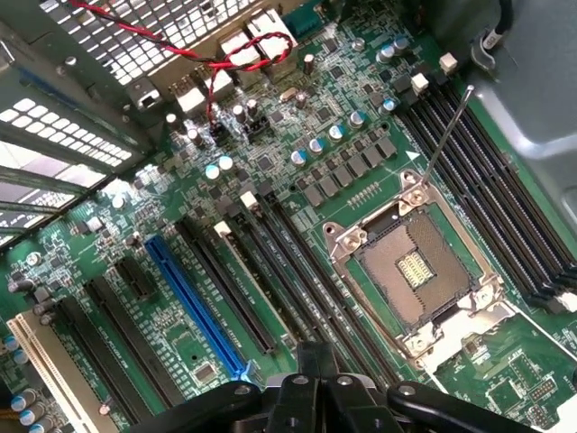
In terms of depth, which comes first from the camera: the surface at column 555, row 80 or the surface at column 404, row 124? the surface at column 555, row 80
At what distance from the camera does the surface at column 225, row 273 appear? 0.20 m
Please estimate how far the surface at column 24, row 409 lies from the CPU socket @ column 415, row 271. 0.23 m
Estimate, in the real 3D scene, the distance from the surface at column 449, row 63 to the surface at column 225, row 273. 0.17 m
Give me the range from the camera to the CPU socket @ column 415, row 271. 0.21 m
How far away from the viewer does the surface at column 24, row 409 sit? 0.19 m
